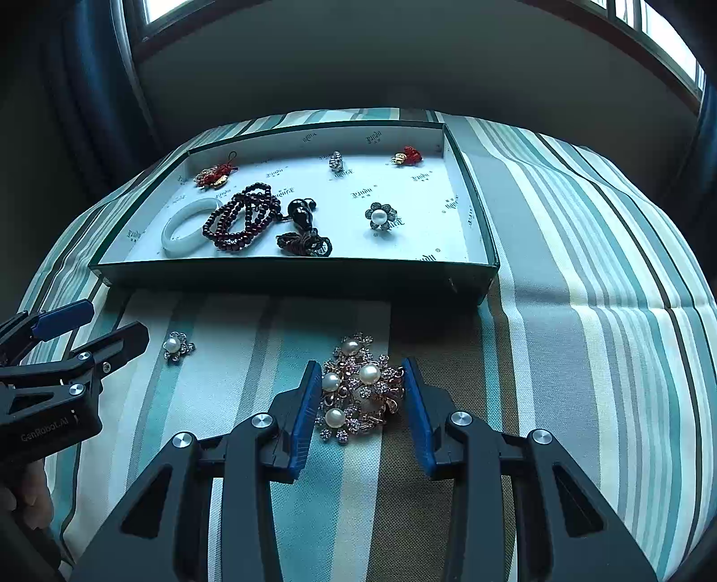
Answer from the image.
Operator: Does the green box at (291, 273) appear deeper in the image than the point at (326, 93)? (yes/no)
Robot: no
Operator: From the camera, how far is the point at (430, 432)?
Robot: Close to 7.2 centimetres.
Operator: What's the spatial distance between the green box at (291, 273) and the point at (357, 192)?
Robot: approx 11.6 centimetres
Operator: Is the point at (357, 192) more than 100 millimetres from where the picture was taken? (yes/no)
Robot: yes
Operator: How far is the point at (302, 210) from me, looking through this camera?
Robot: I'd say 19.1 centimetres.
